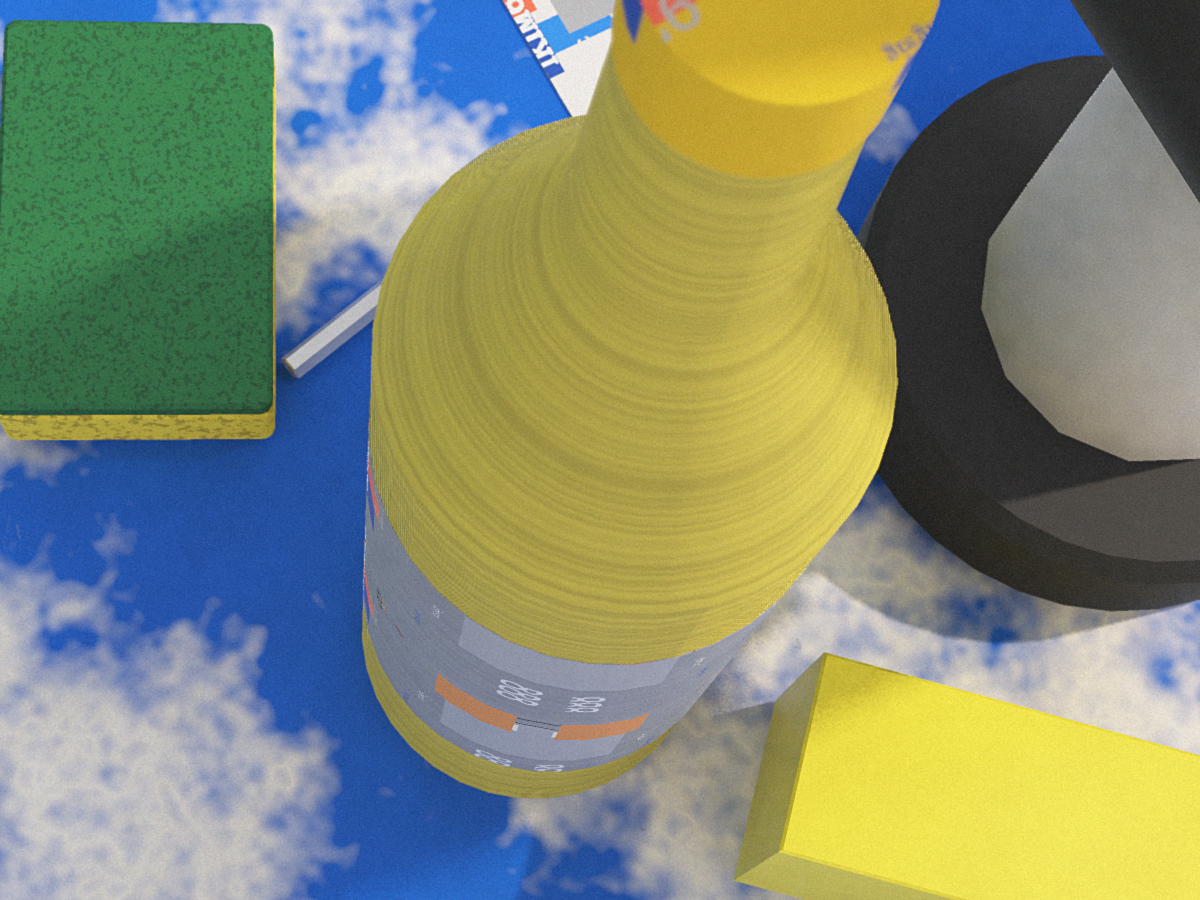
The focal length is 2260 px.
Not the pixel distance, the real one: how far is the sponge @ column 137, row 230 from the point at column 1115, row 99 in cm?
21.0
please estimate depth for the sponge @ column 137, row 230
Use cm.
49.1
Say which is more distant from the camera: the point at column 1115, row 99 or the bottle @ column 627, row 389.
point at column 1115, row 99
